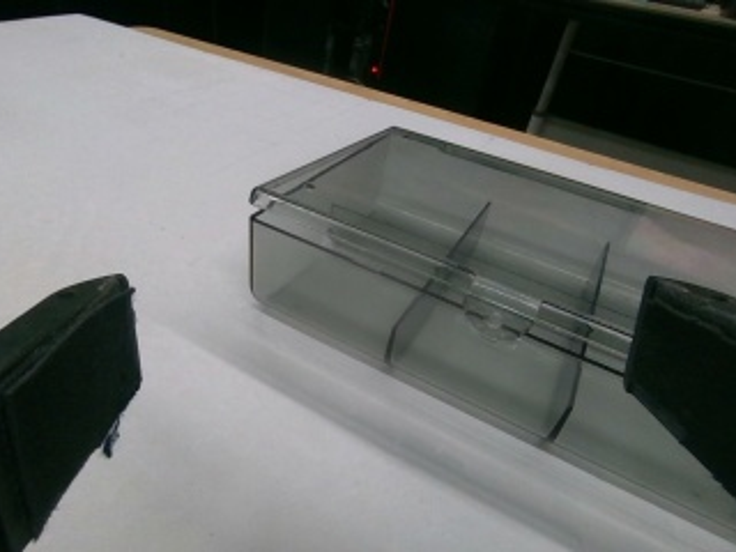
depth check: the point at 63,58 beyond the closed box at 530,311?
yes
